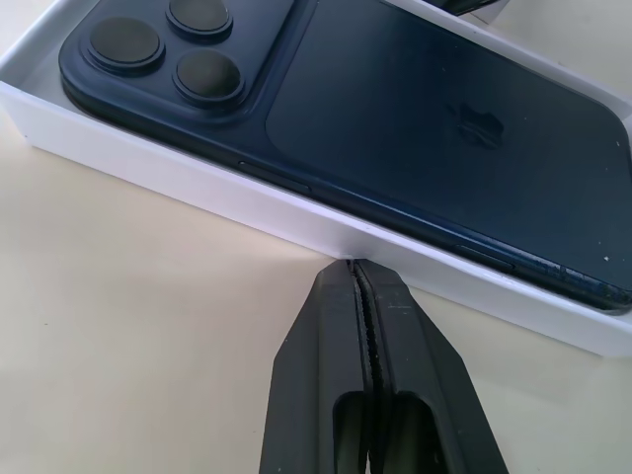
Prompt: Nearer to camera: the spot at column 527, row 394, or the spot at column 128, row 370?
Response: the spot at column 128, row 370

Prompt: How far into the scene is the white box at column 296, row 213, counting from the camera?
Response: approx. 8.8 centimetres

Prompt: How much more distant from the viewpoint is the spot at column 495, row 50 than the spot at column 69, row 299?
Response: approx. 4.5 centimetres

